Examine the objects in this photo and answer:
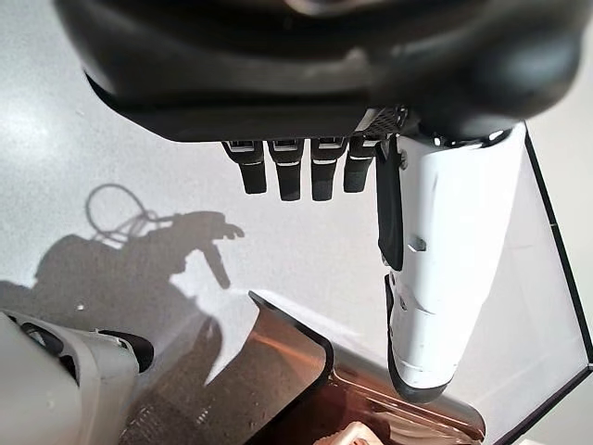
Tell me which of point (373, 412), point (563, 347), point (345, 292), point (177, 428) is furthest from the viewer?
point (563, 347)

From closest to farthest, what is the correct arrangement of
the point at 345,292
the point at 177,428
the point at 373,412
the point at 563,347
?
the point at 373,412 < the point at 177,428 < the point at 345,292 < the point at 563,347

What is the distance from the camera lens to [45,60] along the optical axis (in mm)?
527

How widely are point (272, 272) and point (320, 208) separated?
0.198m

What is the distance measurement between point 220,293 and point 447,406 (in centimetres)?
40.9

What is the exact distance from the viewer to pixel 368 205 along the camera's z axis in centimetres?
80.6

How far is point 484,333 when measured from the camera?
912 millimetres

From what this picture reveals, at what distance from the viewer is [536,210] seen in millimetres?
1222

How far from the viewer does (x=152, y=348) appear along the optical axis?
0.505m

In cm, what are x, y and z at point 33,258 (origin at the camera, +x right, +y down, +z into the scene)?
(-41.7, 6.4, 46.3)

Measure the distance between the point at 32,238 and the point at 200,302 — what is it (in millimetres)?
278

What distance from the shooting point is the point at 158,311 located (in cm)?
52.5

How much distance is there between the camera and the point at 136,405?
18.96 inches

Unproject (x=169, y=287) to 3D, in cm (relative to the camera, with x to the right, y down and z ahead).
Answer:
(-24.2, 12.8, 54.1)

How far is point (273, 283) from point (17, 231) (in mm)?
433

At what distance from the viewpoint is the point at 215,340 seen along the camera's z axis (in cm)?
55.7

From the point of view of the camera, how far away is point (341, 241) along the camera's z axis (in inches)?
29.06

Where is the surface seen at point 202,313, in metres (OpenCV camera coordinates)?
(-0.188, 0.180, 0.557)

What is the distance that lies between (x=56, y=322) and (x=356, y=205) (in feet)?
2.103

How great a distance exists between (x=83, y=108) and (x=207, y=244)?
32.7cm

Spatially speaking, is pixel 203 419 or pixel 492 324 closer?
pixel 203 419

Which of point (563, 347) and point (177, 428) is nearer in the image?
point (177, 428)

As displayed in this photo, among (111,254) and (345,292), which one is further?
(345,292)
